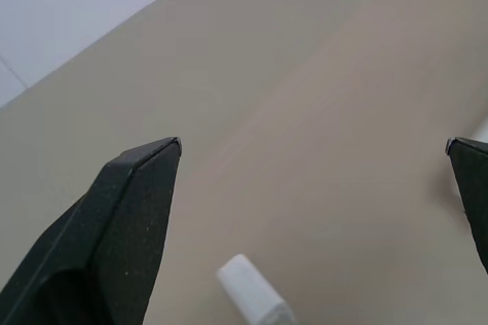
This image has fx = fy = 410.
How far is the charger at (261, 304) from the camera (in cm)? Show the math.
Real size ≈ 2.4 cm
Endpoints: (244, 317), (277, 293)
Apparent size = √((277 - 244)² + (317 - 293)²) = 41 px
Depth = focal length × real size / apparent size = 410 × 2.4 / 41 = 24.0 cm
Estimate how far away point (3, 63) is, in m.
0.578
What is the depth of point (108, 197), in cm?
6.7
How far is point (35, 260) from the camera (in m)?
0.059
